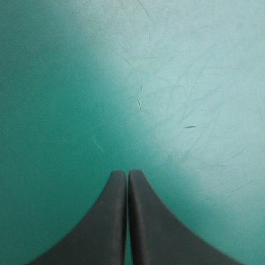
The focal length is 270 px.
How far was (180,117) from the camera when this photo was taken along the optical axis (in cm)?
24.5

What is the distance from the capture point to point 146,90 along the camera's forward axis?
25.0 cm

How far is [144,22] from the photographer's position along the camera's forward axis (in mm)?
256

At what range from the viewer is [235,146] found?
23.8 cm

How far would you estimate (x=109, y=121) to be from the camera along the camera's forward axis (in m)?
0.25

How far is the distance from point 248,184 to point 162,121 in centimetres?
8.8

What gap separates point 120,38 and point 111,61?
0.02 meters

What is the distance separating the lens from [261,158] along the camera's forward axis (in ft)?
0.77

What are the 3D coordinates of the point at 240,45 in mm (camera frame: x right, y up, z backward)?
(96, 78, -244)

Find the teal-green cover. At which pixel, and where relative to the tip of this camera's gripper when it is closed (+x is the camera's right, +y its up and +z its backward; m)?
(199, 83), offset (0.062, 0.070, -0.124)

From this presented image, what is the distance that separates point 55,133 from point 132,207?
17.8 cm

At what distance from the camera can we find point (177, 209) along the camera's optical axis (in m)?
0.24

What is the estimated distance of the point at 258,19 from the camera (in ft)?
0.80

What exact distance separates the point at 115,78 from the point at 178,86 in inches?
2.34

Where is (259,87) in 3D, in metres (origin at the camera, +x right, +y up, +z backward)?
(0.110, 0.039, -0.239)
